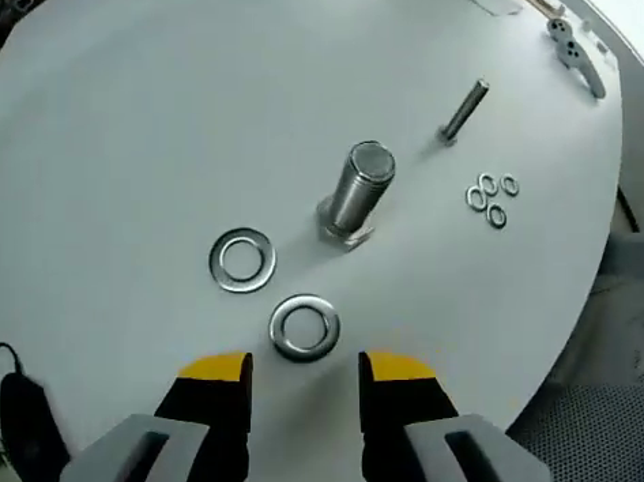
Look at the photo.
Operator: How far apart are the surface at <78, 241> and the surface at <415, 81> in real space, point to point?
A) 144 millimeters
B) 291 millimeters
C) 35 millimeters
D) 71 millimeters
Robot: B) 291 millimeters
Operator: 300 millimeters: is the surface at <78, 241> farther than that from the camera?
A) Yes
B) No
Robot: B) No
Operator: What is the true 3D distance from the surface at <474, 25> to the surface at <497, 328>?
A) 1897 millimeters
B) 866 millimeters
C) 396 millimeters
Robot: C) 396 millimeters
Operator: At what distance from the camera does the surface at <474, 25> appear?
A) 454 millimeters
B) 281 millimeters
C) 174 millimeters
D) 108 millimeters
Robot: B) 281 millimeters
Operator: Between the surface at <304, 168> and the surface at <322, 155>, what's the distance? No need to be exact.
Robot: 15 millimeters
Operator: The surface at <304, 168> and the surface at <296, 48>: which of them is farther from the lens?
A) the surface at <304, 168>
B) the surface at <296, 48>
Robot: B) the surface at <296, 48>
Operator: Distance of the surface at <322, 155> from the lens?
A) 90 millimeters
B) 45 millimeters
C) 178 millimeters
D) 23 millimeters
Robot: C) 178 millimeters
